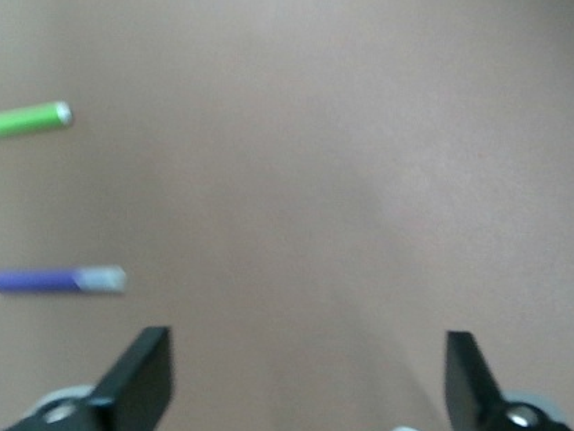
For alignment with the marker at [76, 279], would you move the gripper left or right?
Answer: left
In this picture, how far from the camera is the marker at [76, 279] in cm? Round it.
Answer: 41
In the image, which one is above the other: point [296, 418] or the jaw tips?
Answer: the jaw tips
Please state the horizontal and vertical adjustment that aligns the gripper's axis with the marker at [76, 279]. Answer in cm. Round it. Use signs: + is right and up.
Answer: -20, -7
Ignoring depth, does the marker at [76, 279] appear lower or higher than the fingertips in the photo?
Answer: higher
